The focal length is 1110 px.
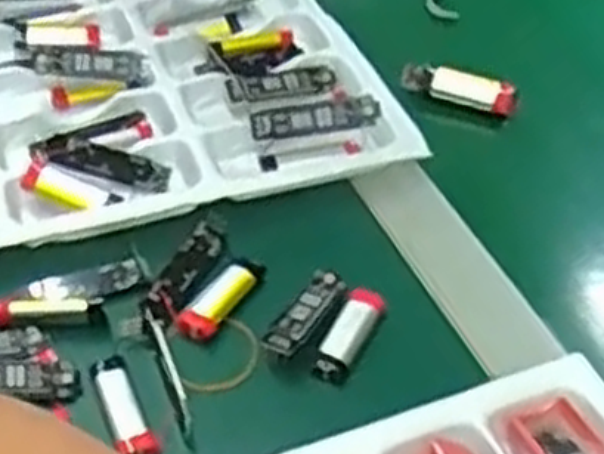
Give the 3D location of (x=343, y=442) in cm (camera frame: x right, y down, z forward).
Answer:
(1.7, 8.9, 46.5)

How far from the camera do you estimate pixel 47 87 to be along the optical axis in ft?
2.154

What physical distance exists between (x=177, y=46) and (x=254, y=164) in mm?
119

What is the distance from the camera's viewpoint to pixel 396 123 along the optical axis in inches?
24.43

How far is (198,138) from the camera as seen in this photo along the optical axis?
0.619 metres

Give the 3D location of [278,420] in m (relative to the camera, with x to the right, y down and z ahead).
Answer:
(-0.010, 0.084, 0.487)

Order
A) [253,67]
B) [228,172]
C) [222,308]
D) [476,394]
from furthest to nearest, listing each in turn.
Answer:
[253,67] > [228,172] > [222,308] > [476,394]

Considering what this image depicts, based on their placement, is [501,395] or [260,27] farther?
[260,27]

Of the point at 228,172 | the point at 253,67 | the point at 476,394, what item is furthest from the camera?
the point at 253,67

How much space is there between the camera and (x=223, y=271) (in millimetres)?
563

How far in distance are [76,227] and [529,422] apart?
24.3 cm

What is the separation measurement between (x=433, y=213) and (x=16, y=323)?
0.225 meters

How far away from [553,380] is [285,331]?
0.119m

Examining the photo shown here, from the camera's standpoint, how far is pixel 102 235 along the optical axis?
1.867ft

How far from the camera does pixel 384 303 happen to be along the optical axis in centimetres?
55.2

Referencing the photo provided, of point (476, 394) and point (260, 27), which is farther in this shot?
point (260, 27)

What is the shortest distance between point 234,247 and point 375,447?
150 millimetres

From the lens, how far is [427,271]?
572 mm

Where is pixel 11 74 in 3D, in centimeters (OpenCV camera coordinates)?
(-17.8, -9.4, 67.0)

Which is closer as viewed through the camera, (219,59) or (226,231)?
(226,231)

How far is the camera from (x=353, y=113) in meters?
0.619

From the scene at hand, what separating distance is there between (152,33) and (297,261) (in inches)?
8.60

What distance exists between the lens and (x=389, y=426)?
0.473 meters
